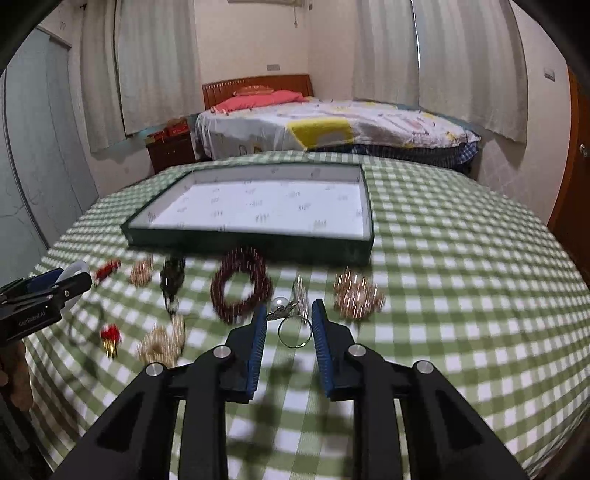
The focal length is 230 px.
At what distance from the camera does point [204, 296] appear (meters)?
0.201 m
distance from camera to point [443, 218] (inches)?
10.6 in
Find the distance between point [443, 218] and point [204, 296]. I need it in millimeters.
326 mm
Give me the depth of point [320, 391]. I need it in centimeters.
12.7 cm
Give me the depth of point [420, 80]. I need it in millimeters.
1136 mm
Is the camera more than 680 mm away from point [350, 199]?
no
